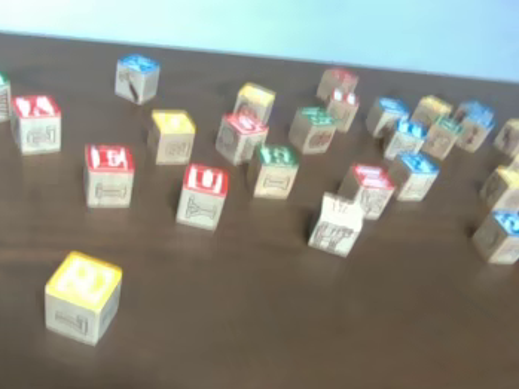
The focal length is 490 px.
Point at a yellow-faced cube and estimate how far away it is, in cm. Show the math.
Location: (82, 290)
Opposite edges: (67, 336), (95, 258)
Apparent size = sqrt((95 - 67)^2 + (336 - 258)^2) = 83 px
Physical size: about 4.4 cm
Distance = focal length * physical size / apparent size = 490 * 4.4 / 83 = 26.0 cm
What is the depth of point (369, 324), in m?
0.312
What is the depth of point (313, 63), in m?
0.636
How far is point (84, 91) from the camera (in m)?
0.446
